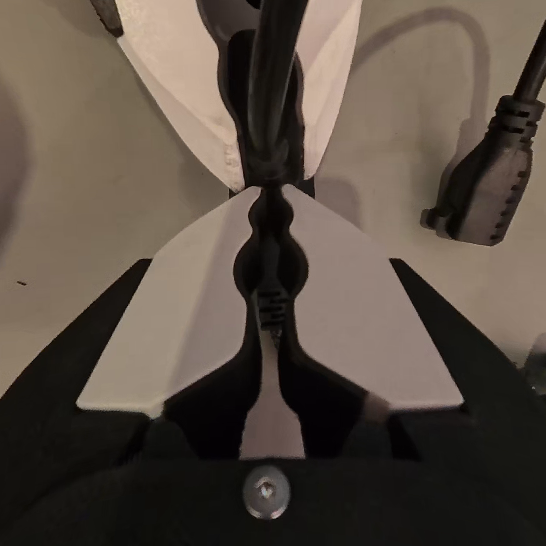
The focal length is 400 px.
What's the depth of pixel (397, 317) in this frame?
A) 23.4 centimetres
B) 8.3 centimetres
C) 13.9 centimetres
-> B
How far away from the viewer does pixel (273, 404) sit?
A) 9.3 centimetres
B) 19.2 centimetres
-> B
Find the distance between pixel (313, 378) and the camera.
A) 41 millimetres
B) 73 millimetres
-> B
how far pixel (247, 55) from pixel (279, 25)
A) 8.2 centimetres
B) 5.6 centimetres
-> A
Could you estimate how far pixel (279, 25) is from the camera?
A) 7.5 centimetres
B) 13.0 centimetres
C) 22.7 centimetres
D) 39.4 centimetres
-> A
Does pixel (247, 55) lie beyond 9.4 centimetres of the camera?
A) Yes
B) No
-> A
